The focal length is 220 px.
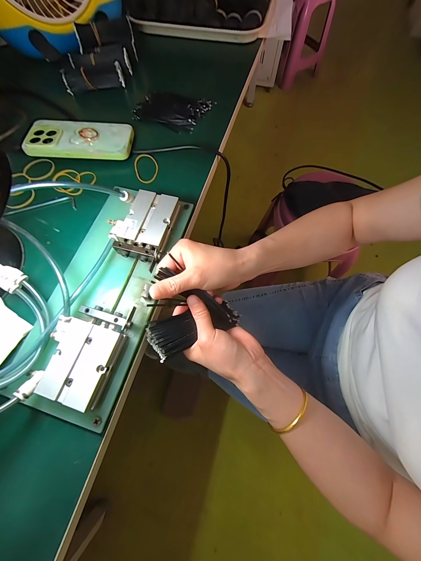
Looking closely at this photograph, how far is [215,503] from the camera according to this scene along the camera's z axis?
30.93 inches

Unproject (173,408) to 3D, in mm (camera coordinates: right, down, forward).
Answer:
(-146, 503, 859)

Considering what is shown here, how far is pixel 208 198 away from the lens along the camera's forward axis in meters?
0.632

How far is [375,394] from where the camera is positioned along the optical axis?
273 mm

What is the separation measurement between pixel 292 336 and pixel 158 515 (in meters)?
0.850

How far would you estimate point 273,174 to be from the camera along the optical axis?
4.672 feet

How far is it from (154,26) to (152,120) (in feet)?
0.899

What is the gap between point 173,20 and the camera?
441 mm

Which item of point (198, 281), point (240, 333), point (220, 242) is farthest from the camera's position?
point (220, 242)

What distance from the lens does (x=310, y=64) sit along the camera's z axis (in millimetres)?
1551

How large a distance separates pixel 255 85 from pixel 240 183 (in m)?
0.787

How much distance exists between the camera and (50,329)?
0.232m

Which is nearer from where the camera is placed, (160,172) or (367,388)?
(367,388)

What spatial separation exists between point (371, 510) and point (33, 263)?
457mm

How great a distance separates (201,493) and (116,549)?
12.58 inches

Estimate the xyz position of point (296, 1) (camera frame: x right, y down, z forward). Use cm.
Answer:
(47.7, -155.5, 122.1)

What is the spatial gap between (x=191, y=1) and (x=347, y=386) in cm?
75.5

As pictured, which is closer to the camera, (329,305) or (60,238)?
(60,238)

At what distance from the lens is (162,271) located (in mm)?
240

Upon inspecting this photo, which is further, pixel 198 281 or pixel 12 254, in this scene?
pixel 12 254

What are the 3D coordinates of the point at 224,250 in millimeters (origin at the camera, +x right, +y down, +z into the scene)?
(16, -34, 248)

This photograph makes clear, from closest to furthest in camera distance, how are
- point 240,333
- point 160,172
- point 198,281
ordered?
point 198,281 < point 240,333 < point 160,172

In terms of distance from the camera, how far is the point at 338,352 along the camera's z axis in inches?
14.49
